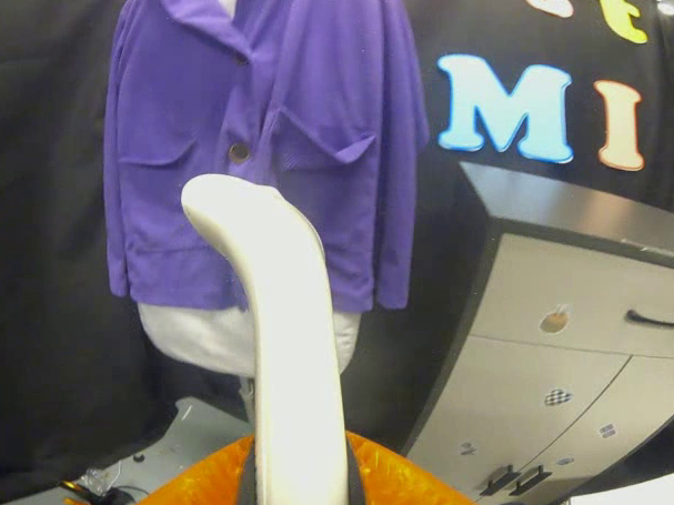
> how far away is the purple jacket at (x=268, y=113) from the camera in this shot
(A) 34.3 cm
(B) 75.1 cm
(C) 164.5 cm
(A)
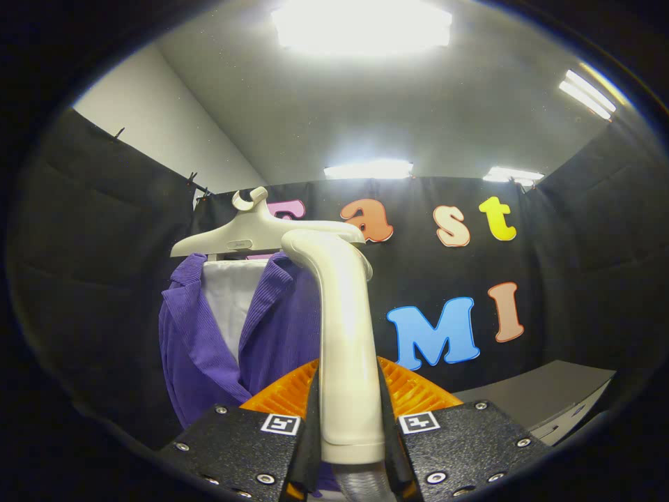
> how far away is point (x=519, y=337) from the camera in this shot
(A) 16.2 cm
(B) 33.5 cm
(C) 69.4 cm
(C)
